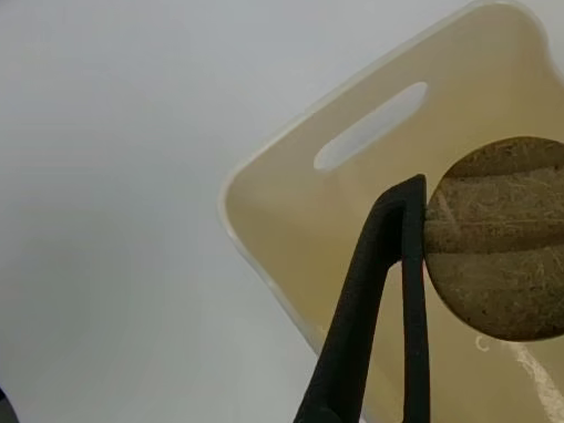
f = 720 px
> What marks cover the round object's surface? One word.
Scratches
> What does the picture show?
A black gripper is next to a round brown object over a cream-coloured board with a slot handle, on a white surface.
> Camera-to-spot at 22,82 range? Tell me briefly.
Close to 365 mm.
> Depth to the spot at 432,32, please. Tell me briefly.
Roughly 190 mm.
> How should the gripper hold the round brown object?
Grip opposite sides of its rim.
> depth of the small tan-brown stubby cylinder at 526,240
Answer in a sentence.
That's 102 mm.
